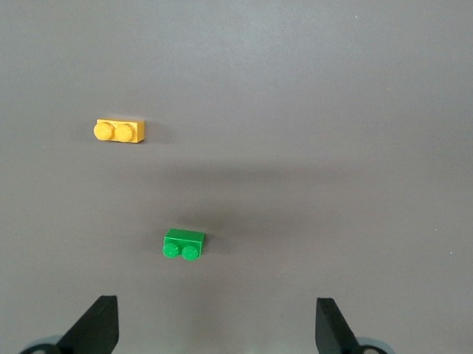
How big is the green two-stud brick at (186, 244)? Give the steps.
True size: about 6.4 cm
Edges: (163, 242), (202, 247)
Apparent size = sqrt((202 - 163)^2 + (247 - 242)^2) = 39 px
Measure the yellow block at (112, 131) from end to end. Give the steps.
True size: about 7.5 cm
Edges: (93, 131), (145, 131)
Apparent size = 145 - 93 = 52 px
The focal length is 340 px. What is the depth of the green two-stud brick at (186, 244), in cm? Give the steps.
Distance = focal length * true size / apparent size = 340 * 6.4 / 39 = 55.8 cm
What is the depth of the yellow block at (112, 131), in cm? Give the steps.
Distance = focal length * true size / apparent size = 340 * 7.5 / 52 = 49.0 cm
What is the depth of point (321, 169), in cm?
55.2
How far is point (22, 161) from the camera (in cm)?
55.6
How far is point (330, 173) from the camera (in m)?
0.553
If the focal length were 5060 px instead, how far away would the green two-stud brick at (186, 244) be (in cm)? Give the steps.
Distance = focal length * true size / apparent size = 5060 * 6.4 / 39 = 830.4 cm
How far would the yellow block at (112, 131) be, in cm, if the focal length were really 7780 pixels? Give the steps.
Distance = focal length * true size / apparent size = 7780 * 7.5 / 52 = 1122.1 cm
